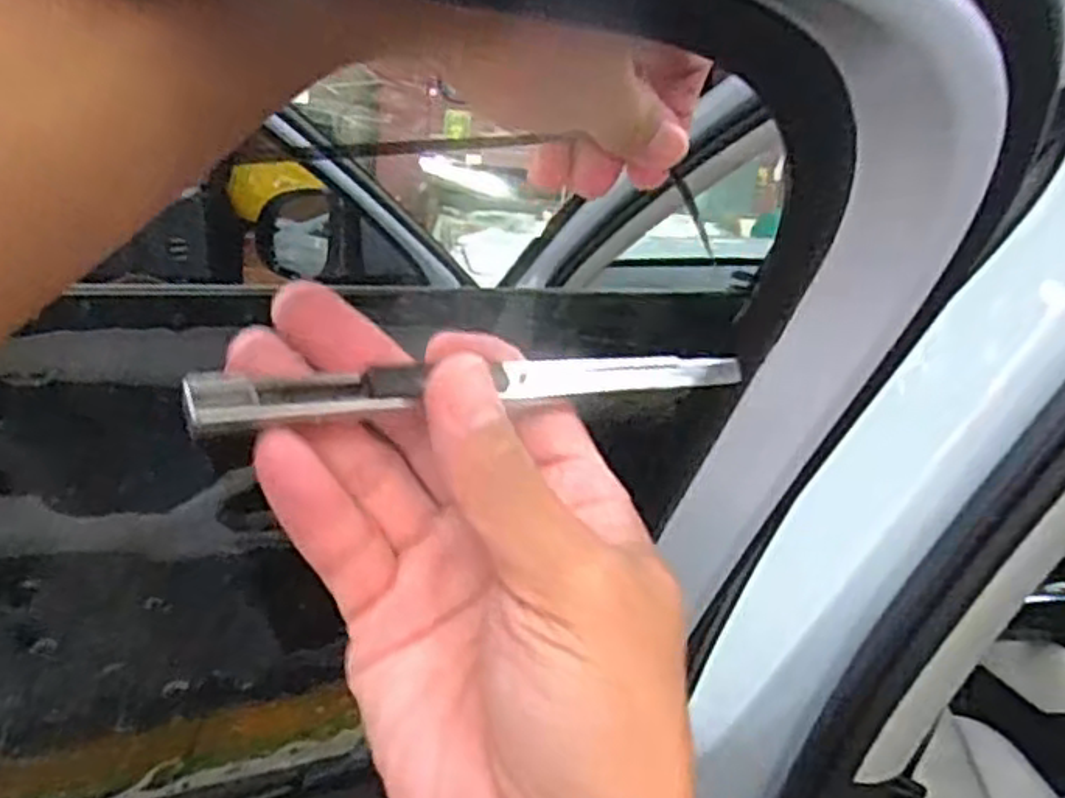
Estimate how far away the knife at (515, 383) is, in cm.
21.9
